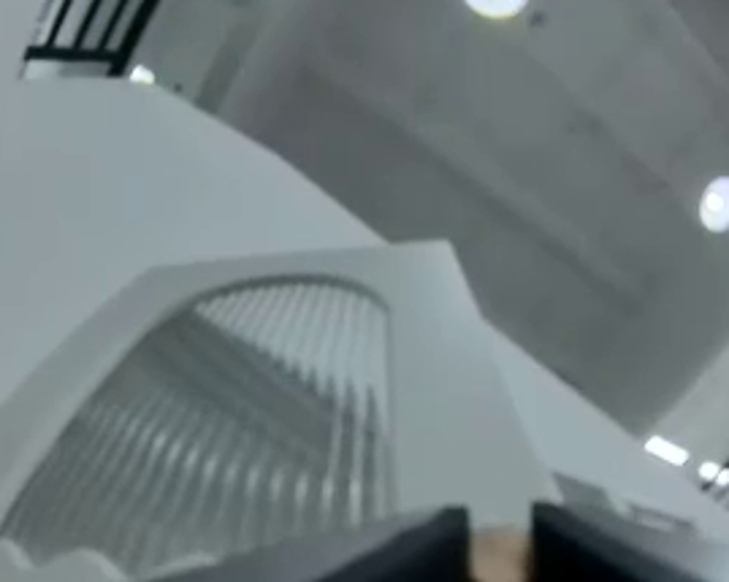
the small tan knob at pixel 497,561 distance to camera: 3.8 in
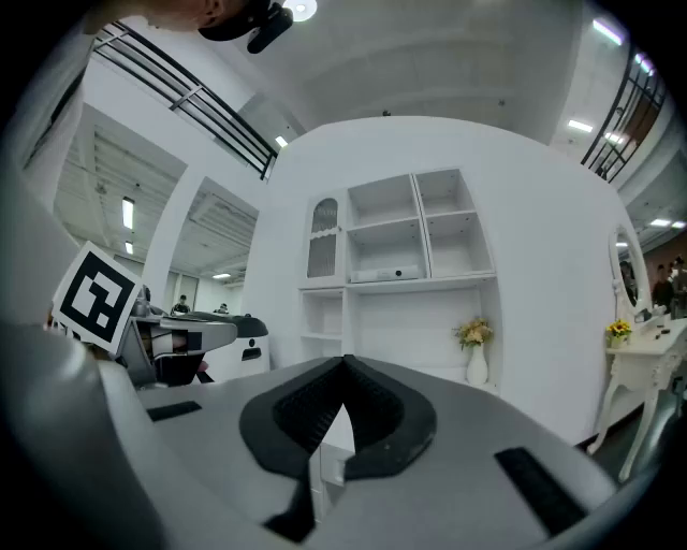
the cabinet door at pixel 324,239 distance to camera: 35.5 in
